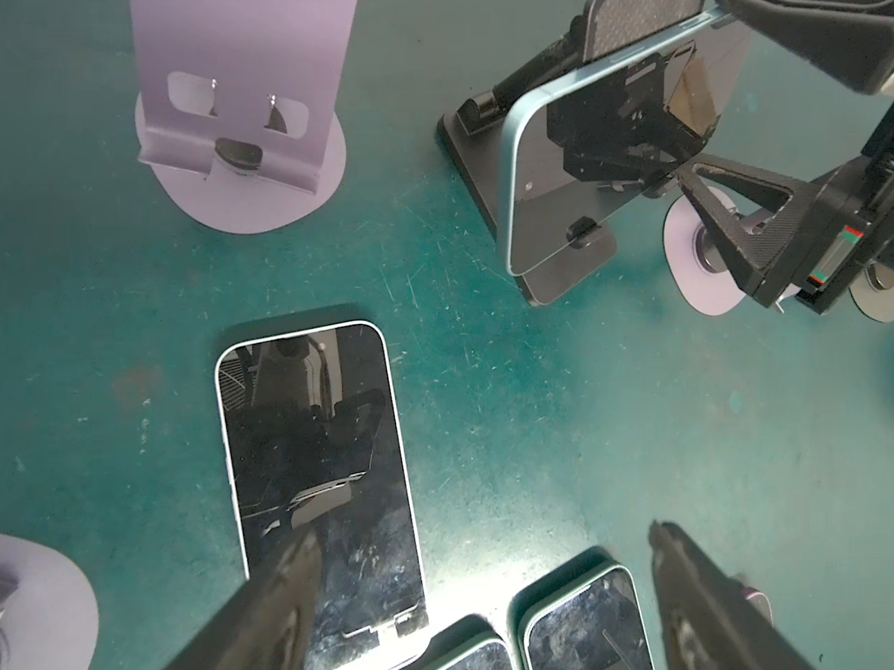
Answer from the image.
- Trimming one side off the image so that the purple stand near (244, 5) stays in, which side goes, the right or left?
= right
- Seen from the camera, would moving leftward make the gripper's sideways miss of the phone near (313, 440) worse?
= no
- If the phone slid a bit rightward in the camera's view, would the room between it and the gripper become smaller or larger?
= smaller
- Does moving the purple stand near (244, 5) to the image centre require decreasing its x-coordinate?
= no
